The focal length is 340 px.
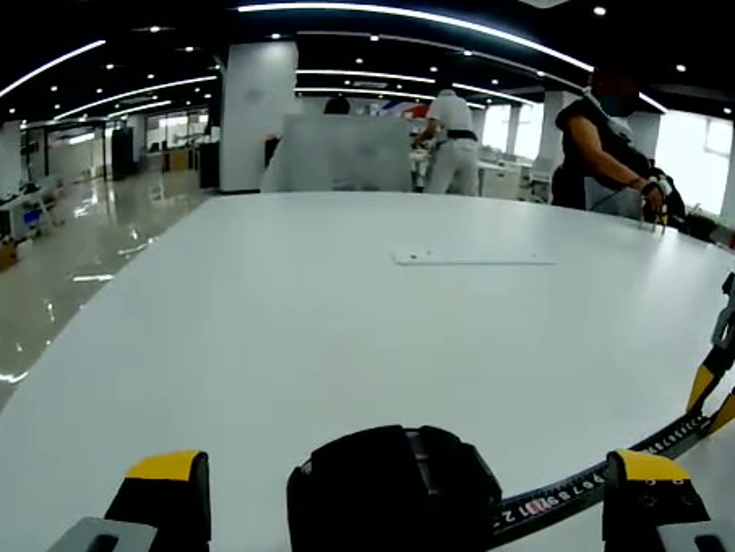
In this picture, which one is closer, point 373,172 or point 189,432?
point 189,432

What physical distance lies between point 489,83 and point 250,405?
6.40 metres

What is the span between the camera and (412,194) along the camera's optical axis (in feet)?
3.61

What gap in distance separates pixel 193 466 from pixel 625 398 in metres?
0.33

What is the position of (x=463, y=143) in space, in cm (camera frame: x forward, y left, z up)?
(247.6, -71.7, 105.0)

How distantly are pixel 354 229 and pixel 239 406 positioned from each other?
48.6 centimetres

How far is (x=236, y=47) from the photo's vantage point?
391.4 cm

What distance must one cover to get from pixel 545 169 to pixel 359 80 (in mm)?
3547

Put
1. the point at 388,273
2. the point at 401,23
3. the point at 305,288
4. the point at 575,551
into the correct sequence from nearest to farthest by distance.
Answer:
the point at 575,551
the point at 305,288
the point at 388,273
the point at 401,23

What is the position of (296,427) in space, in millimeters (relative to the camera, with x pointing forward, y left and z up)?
(219, 52, -103)

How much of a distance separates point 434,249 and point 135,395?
492 mm

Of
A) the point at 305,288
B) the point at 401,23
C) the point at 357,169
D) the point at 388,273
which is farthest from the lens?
the point at 401,23

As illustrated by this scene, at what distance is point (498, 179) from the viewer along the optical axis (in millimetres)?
3527

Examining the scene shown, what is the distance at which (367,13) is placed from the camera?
3511mm

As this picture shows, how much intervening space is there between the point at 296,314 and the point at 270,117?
485.6 centimetres

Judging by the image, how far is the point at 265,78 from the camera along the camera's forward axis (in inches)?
165.50

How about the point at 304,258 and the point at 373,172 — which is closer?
the point at 304,258

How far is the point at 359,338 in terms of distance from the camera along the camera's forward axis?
12.84 inches

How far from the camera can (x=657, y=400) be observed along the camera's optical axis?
22.1cm

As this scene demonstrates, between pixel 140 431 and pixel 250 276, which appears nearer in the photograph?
pixel 140 431

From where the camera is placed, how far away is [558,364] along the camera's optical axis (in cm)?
28.5

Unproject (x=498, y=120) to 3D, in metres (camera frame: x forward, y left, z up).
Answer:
(5.119, -2.135, 2.696)

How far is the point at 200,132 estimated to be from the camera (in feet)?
15.43
